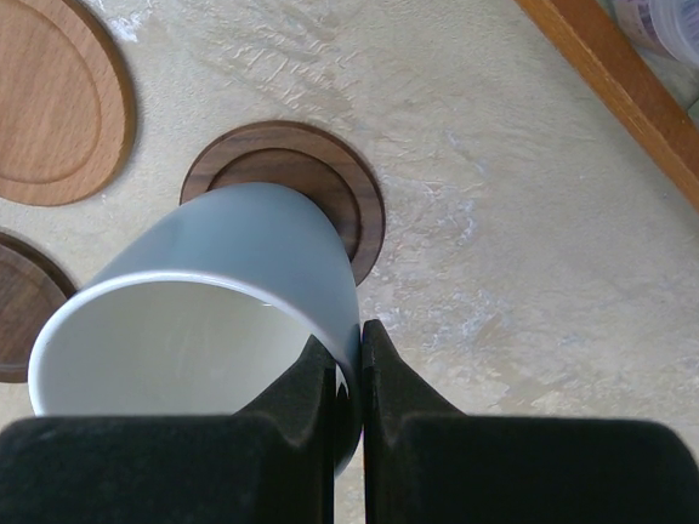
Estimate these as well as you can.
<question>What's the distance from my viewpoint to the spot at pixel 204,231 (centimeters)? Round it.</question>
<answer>12</answer>
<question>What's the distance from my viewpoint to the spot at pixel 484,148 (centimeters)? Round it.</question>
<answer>20</answer>
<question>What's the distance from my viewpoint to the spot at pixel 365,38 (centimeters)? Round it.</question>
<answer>18</answer>
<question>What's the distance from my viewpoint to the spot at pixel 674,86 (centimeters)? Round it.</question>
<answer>19</answer>
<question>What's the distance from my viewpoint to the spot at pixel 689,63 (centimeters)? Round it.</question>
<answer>14</answer>
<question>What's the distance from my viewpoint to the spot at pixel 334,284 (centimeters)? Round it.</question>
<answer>13</answer>
